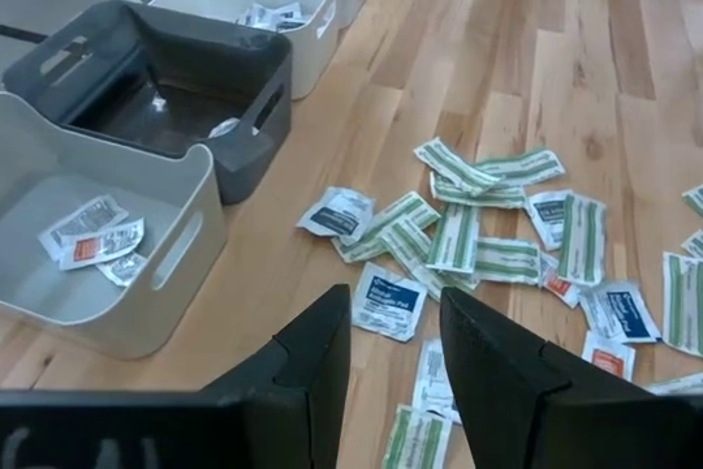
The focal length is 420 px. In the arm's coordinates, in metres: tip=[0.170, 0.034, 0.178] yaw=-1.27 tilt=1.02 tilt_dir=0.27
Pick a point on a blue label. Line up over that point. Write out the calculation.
Blue label: at (391, 295)
Going straight down, the gripper lands at: (368, 458)
Gap right in the picture ≈ 0.018 m
Gap up in the picture ≈ 0.108 m
Picture right, in the arm's axes = (cos(yaw), sin(yaw)) = (cos(-1.27), sin(-1.27)) = (0.296, -0.955)
Picture up, in the arm's axes = (-sin(yaw), cos(yaw)) = (0.955, 0.296)
Move = gap right * picture right + gap up * picture up = 0.018 * (0.296, -0.955) + 0.108 * (0.955, 0.296) = (0.108, 0.015) m
New position = tip + move = (0.170, 0.034) + (0.108, 0.015) = (0.278, 0.049) m
Distance to move = sqrt(0.108^2 + 0.015^2) = 0.109 m
Already lined up (within 0.02 m)? 0.109 >= 0.02, so no
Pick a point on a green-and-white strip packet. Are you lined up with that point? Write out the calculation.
Green-and-white strip packet: at (689, 300)
Going straight down, the gripper lands at: (368, 458)
Gap right in the picture ≈ 0.244 m
Gap up in the picture ≈ 0.106 m
Picture right, in the arm's axes = (cos(yaw), sin(yaw)) = (cos(-1.27), sin(-1.27)) = (0.296, -0.955)
Picture up, in the arm's axes = (-sin(yaw), cos(yaw)) = (0.955, 0.296)
Move = gap right * picture right + gap up * picture up = 0.244 * (0.296, -0.955) + 0.106 * (0.955, 0.296) = (0.173, -0.202) m
New position = tip + move = (0.170, 0.034) + (0.173, -0.202) = (0.343, -0.168) m
Distance to move = sqrt(0.173^2 + (-0.202)^2) = 0.266 m
Lined up (within 0.02 m)? 0.266 >= 0.02, so no
